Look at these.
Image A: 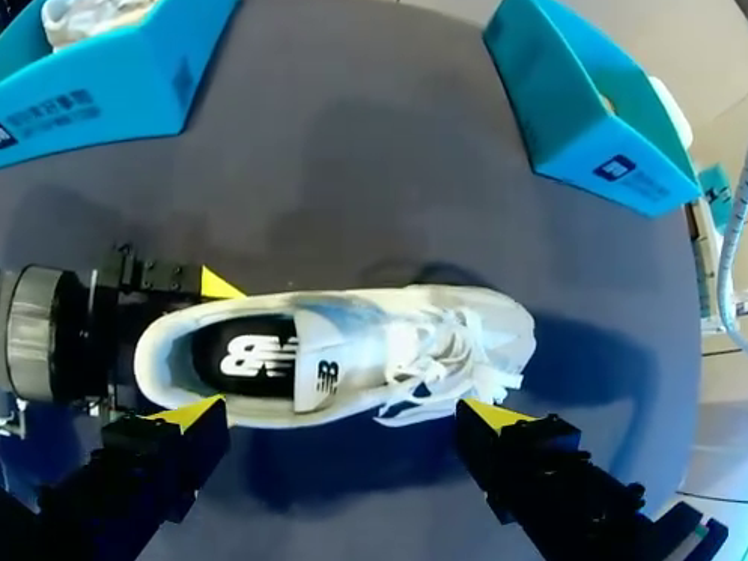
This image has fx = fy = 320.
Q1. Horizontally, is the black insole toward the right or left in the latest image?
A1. Left

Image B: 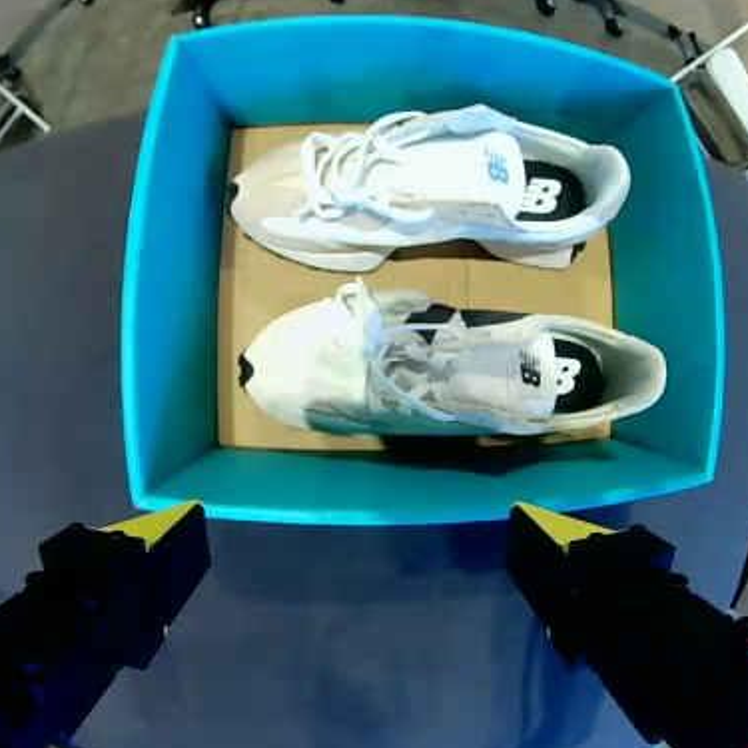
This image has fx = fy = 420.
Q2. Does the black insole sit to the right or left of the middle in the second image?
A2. Right

